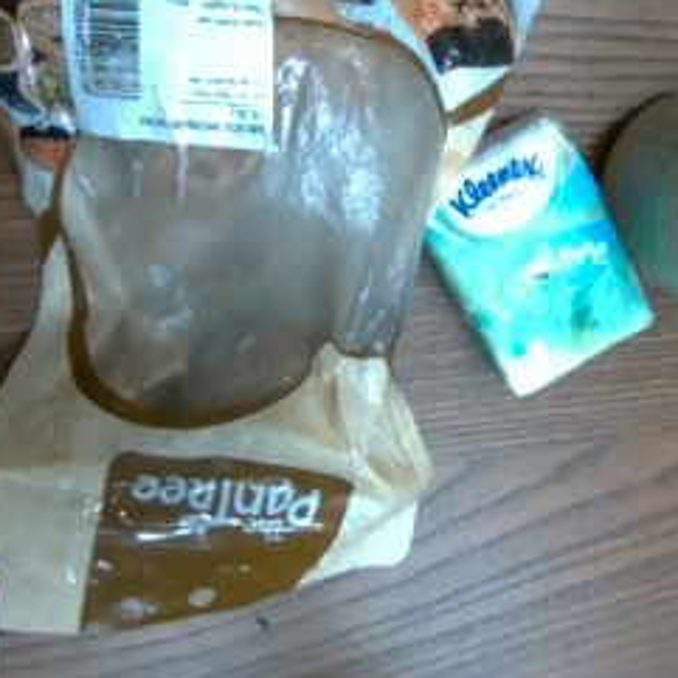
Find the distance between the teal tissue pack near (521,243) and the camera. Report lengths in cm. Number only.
27.5
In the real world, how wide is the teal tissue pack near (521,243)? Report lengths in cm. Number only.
5.2
